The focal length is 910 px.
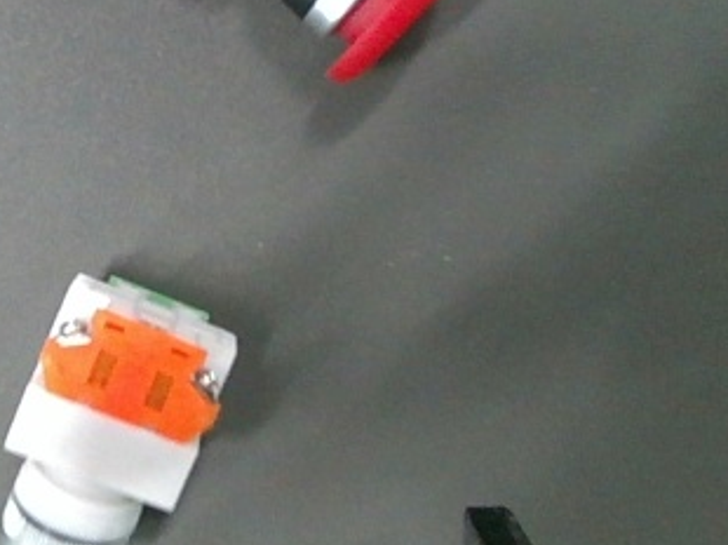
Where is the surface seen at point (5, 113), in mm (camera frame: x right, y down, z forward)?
(-78, -34, 189)

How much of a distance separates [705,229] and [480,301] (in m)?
0.055

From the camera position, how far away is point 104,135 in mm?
193

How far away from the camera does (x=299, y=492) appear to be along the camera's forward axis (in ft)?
0.714

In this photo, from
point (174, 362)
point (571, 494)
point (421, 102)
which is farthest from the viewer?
point (571, 494)

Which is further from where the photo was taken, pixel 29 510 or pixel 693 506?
pixel 693 506

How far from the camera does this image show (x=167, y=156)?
196mm

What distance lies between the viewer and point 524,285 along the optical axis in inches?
8.48

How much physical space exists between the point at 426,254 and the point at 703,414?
3.10 inches

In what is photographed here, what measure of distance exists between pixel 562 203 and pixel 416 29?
0.170ft

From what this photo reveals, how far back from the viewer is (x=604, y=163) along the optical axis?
0.212m

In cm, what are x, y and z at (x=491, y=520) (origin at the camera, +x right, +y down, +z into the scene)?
(2.0, 3.9, 14.8)

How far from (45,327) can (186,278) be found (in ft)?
0.111

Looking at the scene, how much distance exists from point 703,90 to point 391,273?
0.081 meters

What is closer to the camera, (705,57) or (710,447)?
(705,57)

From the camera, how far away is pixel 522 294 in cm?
21.6

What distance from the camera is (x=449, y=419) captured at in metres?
0.219

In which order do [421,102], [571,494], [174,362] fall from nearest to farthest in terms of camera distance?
[174,362], [421,102], [571,494]

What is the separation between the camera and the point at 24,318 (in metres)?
0.199

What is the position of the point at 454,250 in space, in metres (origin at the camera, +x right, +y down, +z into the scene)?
(0.020, -0.005, 0.211)

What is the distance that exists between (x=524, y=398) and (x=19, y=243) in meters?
0.122

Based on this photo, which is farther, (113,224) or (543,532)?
(543,532)

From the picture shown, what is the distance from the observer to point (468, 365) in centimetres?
21.7
